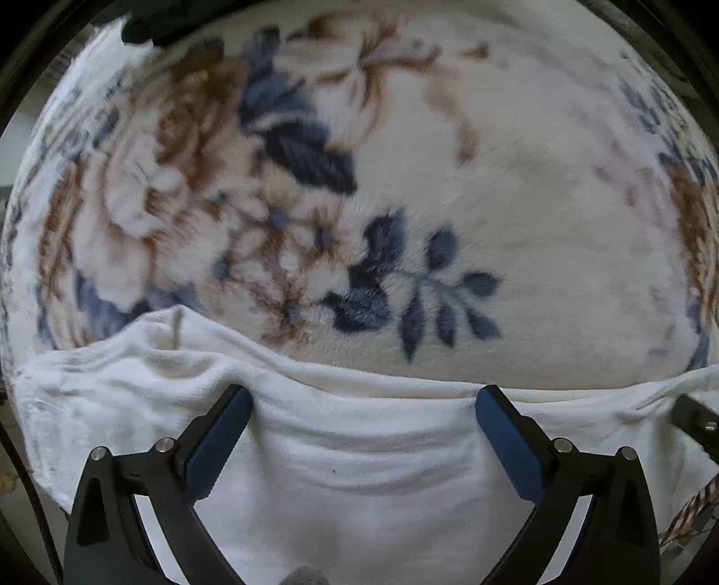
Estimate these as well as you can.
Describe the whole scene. A cream fabric printed with brownish flowers and dark blue leaves fills the upper part of the view. Plain white fabric with soft wrinkles lies across the lower part. Two black gripper fingers with blue inner pads reach in from the bottom edge.
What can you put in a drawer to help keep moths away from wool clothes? Cedar blocks or lavender sachets
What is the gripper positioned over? It is over soft fabric that fills most of the view.
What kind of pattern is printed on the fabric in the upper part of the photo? Flowers and leaves
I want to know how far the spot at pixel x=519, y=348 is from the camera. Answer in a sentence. That's 102 mm.
